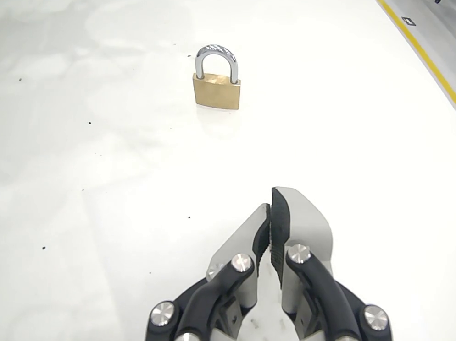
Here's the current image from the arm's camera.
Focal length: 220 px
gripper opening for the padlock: 4.2 centimeters
